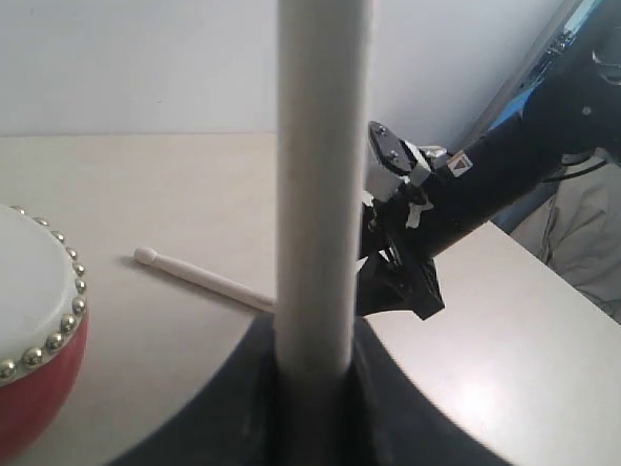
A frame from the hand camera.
Of the spot at (352, 385) and the spot at (580, 58), which has the smaller depth?
Answer:
the spot at (352, 385)
Give the depth of the spot at (314, 374) relative to the camera.
Answer:
approximately 8.7 centimetres
Need the closer of the spot at (516, 135) and the spot at (207, 236) to the camera.
Answer:
the spot at (516, 135)
Looking at this photo, what's the depth of the spot at (128, 44)?
Answer:
approximately 53.0 centimetres
The spot at (207, 236) is how far from the spot at (516, 135)?
Answer:
approximately 30.6 centimetres
From the camera's point of view, is the spot at (599, 117) more than 80 centimetres away? Yes or no?
Answer:
no
